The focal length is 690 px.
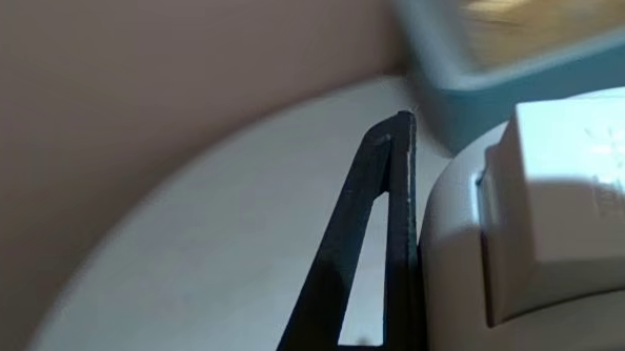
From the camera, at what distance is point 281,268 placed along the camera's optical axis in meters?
0.525

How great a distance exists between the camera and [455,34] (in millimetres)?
472

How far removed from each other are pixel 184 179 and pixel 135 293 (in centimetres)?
10.5

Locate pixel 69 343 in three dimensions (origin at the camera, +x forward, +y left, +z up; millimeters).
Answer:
(519, 170, -120)

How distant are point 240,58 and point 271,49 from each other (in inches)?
0.98

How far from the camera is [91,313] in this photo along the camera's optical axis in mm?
530

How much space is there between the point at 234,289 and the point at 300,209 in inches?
3.19

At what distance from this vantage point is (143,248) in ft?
1.826

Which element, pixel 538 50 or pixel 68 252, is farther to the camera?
pixel 68 252

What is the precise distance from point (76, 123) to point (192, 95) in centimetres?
8.6

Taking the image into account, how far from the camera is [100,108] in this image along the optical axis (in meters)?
0.537

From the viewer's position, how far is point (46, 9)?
449mm

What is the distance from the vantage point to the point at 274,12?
1.663 ft

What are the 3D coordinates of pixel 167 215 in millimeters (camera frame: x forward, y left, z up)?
(571, 112, -33)

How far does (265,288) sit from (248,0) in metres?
0.208

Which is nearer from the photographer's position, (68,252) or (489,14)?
(489,14)

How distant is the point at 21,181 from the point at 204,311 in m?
0.187

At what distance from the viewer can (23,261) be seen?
668mm

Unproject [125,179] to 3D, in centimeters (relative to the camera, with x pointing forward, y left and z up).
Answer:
(61.4, 15.6, -0.3)

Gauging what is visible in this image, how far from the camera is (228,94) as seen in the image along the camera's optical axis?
0.568 meters
